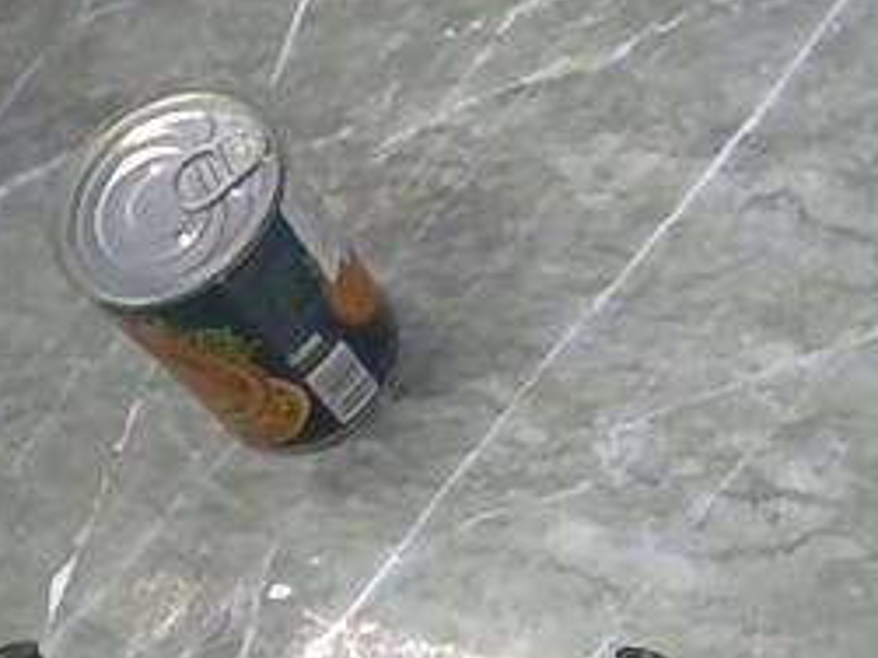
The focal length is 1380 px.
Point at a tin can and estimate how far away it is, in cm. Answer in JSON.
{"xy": [194, 232], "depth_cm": 39.1}
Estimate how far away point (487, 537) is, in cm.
44.4
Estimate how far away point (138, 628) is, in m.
0.478
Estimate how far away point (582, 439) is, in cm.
44.5
